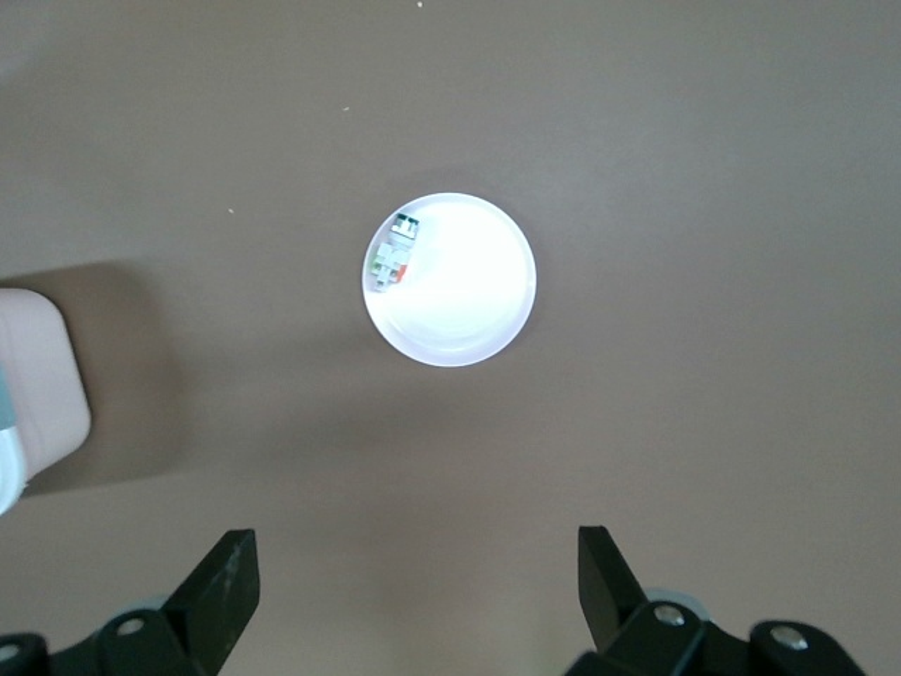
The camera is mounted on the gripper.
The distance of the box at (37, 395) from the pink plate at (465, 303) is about 44.9cm.
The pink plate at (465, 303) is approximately 18.4cm in width.
